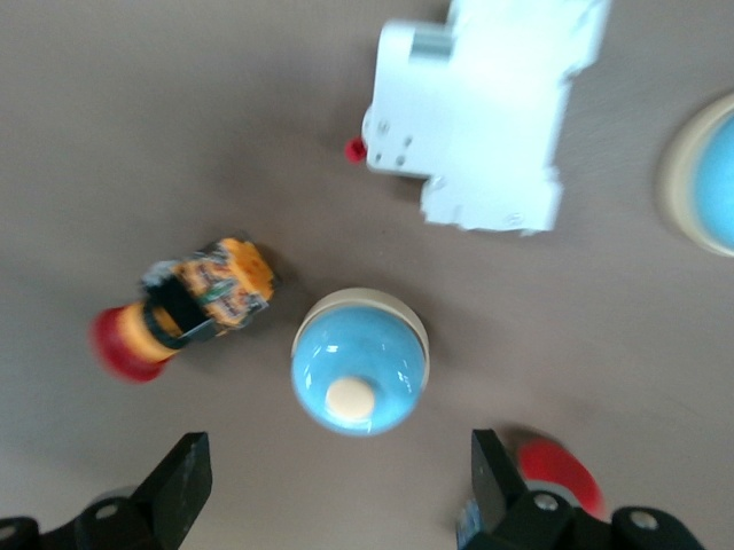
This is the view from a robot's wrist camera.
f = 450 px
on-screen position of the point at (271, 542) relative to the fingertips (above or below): below
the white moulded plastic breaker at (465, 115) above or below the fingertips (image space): above
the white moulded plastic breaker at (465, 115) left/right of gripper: right
